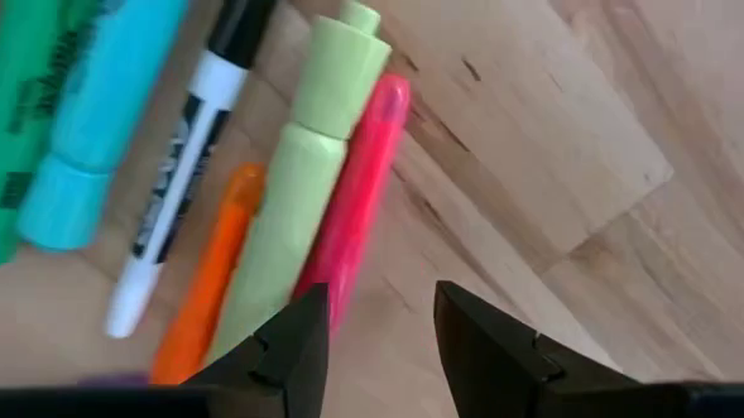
Estimate the gripper-frame move that brings the fingertips to the yellow-green marker at pixel (303,166).
A: left by 2cm; down by 3cm; forward by 0cm B: left by 2cm; up by 3cm; forward by 0cm C: right by 2cm; down by 3cm; forward by 0cm D: right by 2cm; up by 3cm; forward by 0cm
Answer: B
